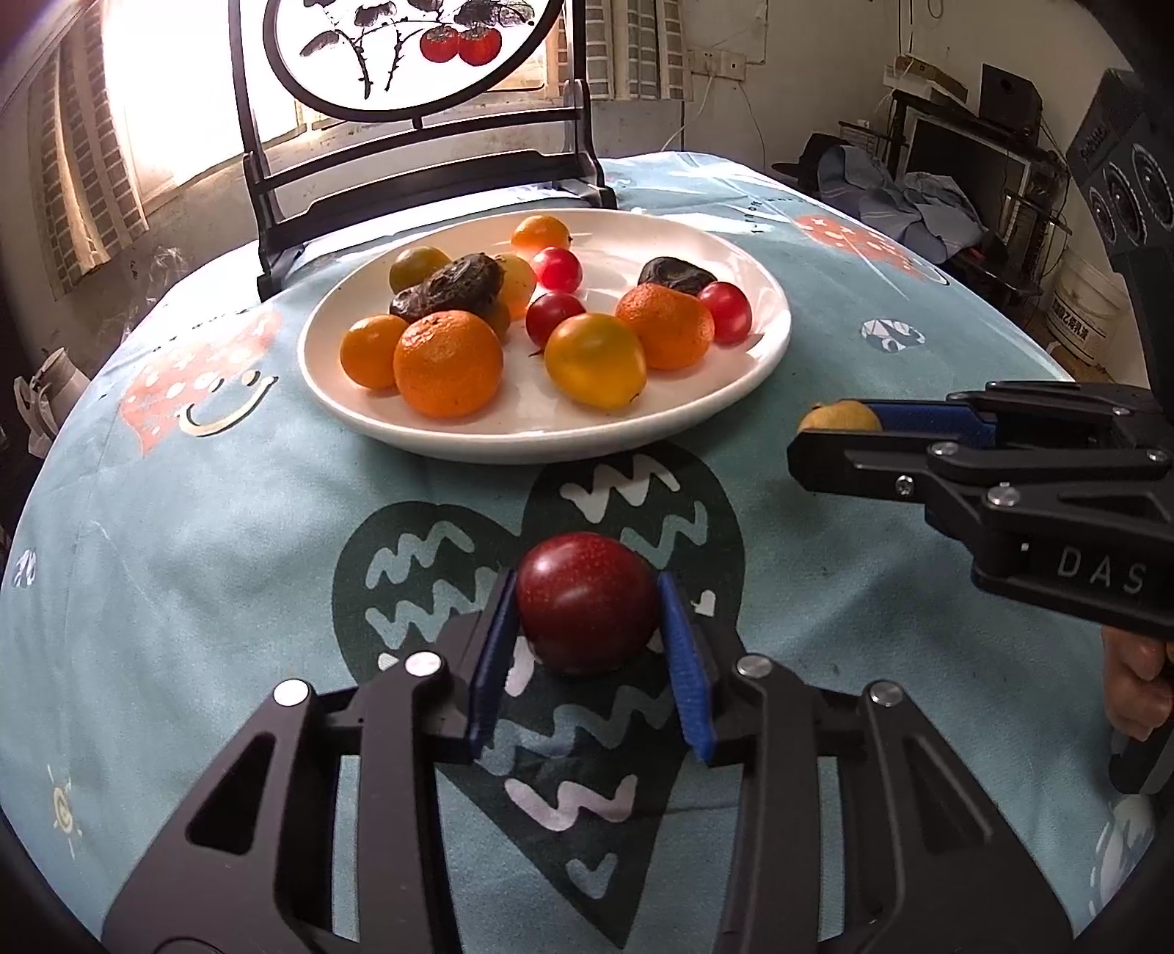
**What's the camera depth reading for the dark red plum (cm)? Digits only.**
10.0

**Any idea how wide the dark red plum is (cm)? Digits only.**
3.4

